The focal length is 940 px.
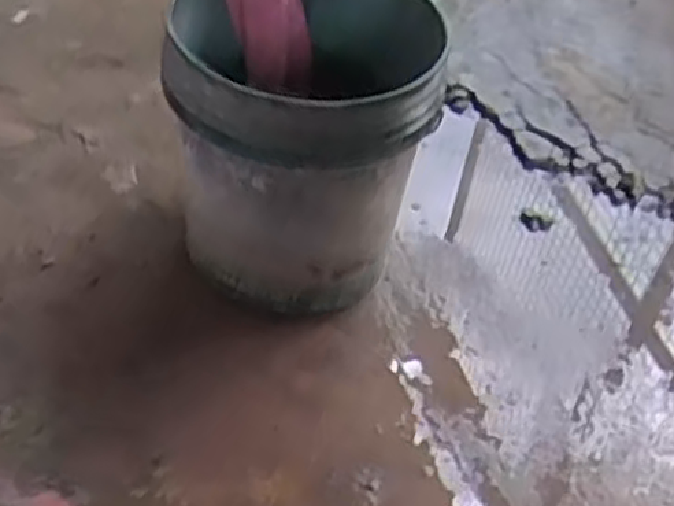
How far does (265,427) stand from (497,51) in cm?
92.5

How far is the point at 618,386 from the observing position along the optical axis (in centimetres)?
114.4

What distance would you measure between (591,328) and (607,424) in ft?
0.536

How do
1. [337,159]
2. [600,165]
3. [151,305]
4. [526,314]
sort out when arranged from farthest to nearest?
[600,165], [526,314], [151,305], [337,159]

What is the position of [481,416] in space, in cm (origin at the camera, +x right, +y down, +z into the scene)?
(16.3, 18.5, 108.5)

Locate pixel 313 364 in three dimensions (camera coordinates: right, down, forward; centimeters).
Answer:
(-2.9, 13.1, 111.4)

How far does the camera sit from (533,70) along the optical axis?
1.662 m

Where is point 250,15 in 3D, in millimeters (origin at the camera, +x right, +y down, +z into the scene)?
(-104, -284, 1126)

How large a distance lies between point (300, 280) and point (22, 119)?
556 mm

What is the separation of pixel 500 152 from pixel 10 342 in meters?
0.801

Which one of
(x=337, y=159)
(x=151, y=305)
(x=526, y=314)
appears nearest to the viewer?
(x=337, y=159)

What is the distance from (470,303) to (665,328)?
0.241m

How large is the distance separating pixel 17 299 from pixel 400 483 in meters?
0.498

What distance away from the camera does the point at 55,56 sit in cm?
151.8

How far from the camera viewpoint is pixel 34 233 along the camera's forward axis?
1.185m

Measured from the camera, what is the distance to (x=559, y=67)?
1.698m

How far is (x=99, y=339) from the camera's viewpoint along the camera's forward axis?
3.420 ft

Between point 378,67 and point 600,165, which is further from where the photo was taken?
point 600,165

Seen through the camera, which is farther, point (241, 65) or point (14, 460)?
point (241, 65)

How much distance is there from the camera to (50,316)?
1.088m

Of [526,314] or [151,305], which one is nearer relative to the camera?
[151,305]

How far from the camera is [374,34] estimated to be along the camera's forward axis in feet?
3.589

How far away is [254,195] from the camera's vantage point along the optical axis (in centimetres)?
100.5
